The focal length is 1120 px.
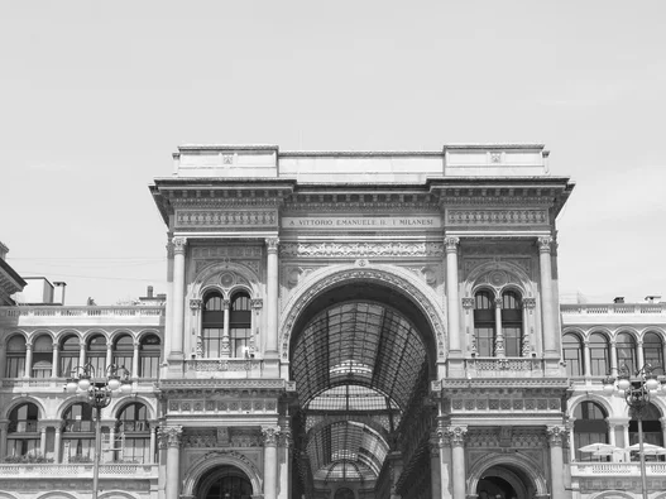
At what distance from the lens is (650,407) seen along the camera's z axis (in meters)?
79.0

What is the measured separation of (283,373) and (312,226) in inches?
359

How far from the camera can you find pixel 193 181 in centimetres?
6601

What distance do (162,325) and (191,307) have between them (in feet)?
42.7

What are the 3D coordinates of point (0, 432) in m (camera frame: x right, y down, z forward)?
(-22.47, 12.39, 75.68)

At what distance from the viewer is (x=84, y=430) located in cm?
7745

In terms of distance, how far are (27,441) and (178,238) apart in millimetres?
21127

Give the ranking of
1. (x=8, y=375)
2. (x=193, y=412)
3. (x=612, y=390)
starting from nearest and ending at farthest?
(x=612, y=390), (x=193, y=412), (x=8, y=375)

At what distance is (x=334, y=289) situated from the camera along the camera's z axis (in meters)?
69.0

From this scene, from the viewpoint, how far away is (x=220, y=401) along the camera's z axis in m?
63.7

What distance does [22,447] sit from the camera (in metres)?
76.8

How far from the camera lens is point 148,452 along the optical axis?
77539 millimetres

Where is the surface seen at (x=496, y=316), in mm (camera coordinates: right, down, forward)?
(9636, 3959, 66252)

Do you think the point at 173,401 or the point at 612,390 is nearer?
the point at 612,390

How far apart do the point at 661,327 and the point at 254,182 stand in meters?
32.3

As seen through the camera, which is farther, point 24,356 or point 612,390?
point 24,356

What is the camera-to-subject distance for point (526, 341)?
6558 cm

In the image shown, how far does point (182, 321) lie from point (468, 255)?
686 inches

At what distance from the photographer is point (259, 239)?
66168 mm

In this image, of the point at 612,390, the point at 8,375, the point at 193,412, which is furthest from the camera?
the point at 8,375

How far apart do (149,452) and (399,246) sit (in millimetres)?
24082

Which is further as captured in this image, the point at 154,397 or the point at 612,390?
the point at 154,397

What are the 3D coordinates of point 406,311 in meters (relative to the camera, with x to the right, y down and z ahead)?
(4.73, 4.00, 72.36)
